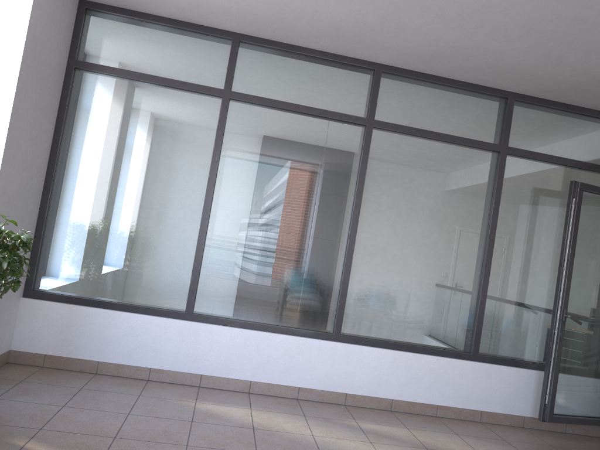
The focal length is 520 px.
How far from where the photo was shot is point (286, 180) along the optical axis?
4.35m

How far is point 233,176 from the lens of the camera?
14.1ft

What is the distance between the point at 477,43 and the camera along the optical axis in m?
3.79

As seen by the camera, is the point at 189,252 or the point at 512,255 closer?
the point at 189,252

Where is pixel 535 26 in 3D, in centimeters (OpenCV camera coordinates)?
(155, -131, 342)

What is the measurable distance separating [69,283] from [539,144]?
4181 mm

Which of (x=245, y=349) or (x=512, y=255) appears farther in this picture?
(x=512, y=255)

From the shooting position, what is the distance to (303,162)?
14.4ft

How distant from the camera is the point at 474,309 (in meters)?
4.54

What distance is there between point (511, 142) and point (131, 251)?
3.41 m

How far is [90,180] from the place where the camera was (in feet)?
13.6

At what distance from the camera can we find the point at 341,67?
14.6 ft

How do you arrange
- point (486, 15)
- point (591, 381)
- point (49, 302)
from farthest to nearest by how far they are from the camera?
1. point (591, 381)
2. point (49, 302)
3. point (486, 15)

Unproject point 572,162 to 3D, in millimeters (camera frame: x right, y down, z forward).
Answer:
(2453, -562, 4683)

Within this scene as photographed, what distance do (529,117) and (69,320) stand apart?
4.26m

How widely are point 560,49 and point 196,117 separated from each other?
9.13 feet

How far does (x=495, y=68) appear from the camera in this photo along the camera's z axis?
4.18m

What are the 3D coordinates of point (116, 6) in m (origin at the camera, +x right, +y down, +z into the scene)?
(-1.48, -1.76, 4.18)

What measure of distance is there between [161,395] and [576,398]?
3407mm

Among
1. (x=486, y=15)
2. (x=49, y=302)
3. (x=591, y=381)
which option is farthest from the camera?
(x=591, y=381)

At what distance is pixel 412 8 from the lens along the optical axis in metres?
3.45

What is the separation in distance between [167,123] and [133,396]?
2.12 metres

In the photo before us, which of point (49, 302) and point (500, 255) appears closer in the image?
point (49, 302)
